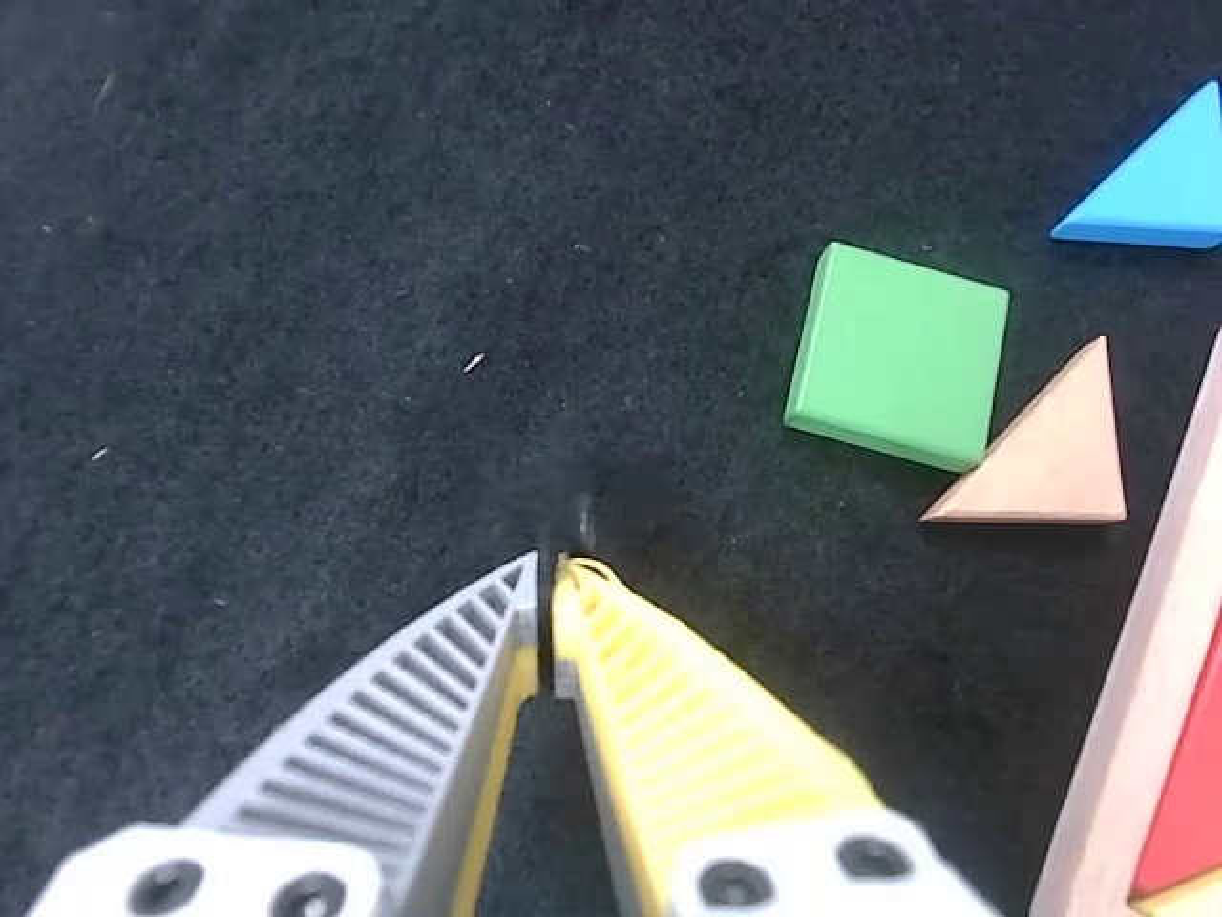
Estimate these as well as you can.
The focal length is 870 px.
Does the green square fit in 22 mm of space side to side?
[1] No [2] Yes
1
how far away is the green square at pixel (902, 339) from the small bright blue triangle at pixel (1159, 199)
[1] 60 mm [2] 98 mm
1
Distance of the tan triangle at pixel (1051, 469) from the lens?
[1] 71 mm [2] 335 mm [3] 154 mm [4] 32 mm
3
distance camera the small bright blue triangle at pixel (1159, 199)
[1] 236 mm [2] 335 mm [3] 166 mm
3
